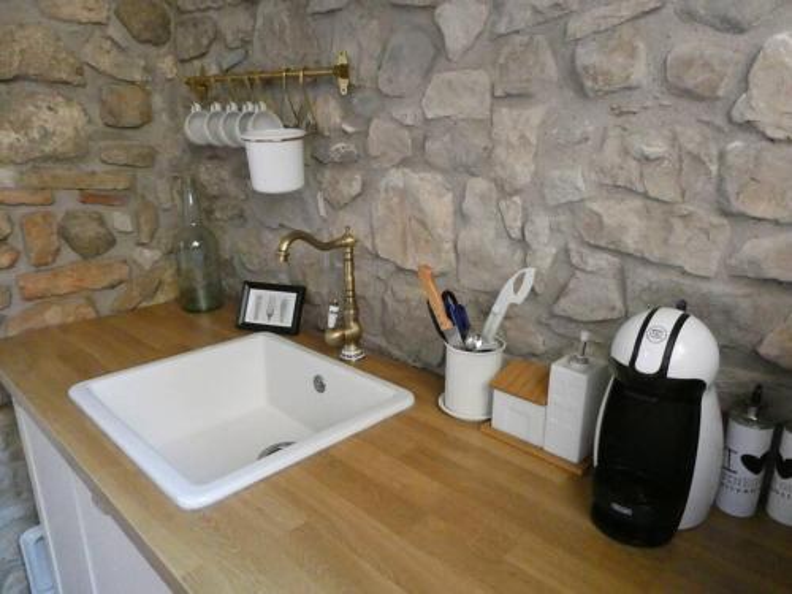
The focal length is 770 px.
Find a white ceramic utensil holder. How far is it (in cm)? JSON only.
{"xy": [471, 382], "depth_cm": 129.2}
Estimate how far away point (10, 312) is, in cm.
172.8
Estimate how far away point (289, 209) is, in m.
1.741
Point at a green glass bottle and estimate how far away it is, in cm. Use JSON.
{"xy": [197, 258], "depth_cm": 191.7}
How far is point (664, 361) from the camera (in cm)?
97.9
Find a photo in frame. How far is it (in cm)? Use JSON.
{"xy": [271, 308], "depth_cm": 174.8}
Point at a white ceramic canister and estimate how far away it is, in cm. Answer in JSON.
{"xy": [745, 458], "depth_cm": 105.4}
